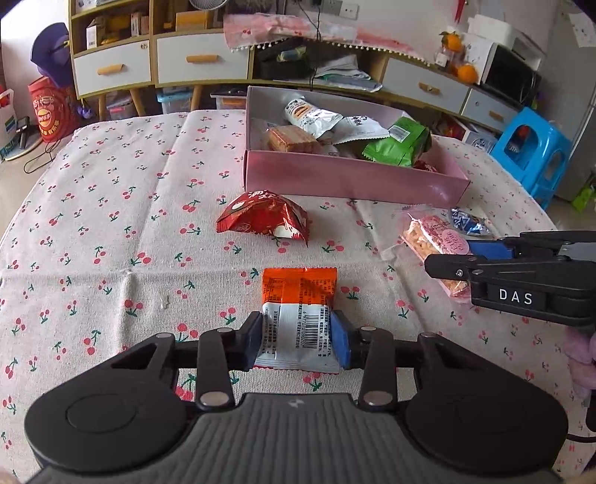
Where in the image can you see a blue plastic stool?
[537, 149]

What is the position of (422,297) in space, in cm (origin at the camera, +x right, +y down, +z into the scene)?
(9.9, 3.5, 20.1)

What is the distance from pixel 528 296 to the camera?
96mm

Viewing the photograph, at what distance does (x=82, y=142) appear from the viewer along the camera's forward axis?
0.286 m

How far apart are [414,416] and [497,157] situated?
154.5 centimetres

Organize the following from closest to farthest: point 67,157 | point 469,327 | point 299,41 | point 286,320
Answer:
point 286,320, point 469,327, point 67,157, point 299,41

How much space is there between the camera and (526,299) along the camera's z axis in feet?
0.319

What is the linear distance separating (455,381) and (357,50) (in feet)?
4.149

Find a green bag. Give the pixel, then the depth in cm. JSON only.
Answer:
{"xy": [398, 142], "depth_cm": 25.9}

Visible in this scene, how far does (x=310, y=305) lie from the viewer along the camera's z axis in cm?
15.2

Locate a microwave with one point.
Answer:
(510, 76)

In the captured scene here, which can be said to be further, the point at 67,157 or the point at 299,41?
the point at 299,41

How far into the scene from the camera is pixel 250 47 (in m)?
0.797

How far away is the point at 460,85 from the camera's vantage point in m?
0.947

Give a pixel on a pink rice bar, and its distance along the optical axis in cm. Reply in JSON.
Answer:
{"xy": [433, 238], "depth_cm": 19.8}

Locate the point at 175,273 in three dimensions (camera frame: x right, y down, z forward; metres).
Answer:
(-0.084, 0.014, 0.182)

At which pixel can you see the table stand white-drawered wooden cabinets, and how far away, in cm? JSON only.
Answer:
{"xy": [155, 63], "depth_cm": 76.4}

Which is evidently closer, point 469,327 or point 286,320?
point 286,320

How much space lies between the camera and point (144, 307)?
16.3 cm

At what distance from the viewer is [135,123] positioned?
0.326 meters

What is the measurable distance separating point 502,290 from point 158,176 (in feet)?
0.980

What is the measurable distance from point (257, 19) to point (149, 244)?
40.66 inches

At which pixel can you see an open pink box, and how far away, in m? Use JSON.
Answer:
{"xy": [350, 179], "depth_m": 0.247}
